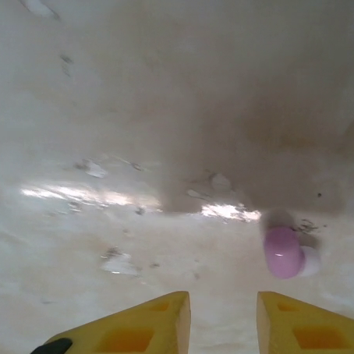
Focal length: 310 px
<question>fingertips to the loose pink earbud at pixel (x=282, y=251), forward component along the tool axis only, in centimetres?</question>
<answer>2.6 cm</answer>
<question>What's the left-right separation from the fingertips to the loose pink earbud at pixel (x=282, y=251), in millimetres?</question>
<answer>right by 22 mm</answer>
